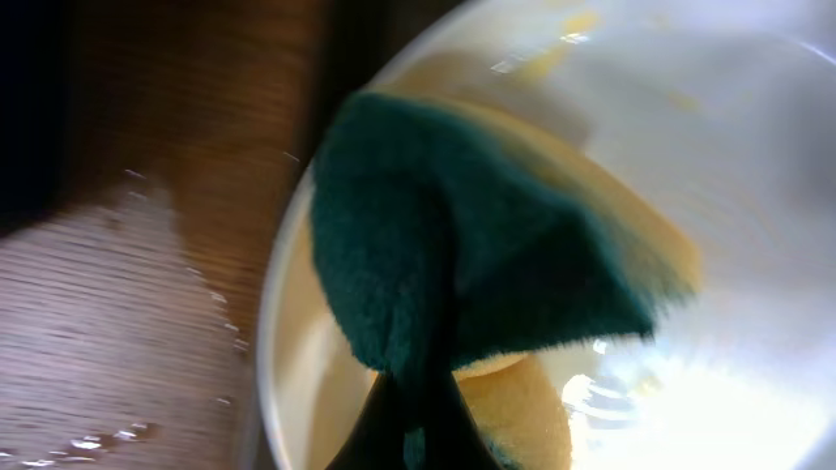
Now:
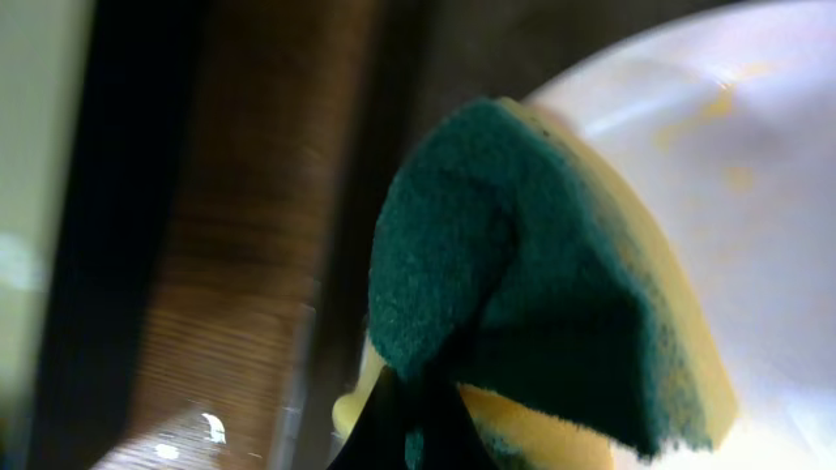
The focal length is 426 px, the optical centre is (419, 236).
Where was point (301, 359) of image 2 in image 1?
[298, 103]
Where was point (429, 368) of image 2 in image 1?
on the gripper
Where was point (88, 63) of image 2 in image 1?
out of view
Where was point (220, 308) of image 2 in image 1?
[187, 36]
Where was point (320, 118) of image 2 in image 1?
out of view
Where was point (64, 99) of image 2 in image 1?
out of view
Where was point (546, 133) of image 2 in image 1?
moved
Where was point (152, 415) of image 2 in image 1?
[98, 183]
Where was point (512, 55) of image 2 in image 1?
out of view
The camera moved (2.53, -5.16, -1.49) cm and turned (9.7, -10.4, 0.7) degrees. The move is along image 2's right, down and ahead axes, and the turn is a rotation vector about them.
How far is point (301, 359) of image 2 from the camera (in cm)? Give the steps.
Same point in image 1: (298, 103)
Lens distortion: small
Corrected for the turn = (298, 103) rotated by (-9.7, 10.4, -0.7) degrees = (380, 183)
Disparity in y = 183 - 359 = -176 px
Pixels from centre = 183 - 236 = -53 px
Depth = (focal length * move down - pixels from centre * move ahead) / disparity = (426 * (-5.16) - (-53) * (-1.49)) / (-176) = (-2198.16 - 78.97) / (-176) = -2277.13 / (-176) = 12.9 cm
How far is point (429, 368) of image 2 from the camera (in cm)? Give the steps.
Same point in image 1: it moves with the camera, so can't triangulate
Depth by eye ~ 8.6 cm
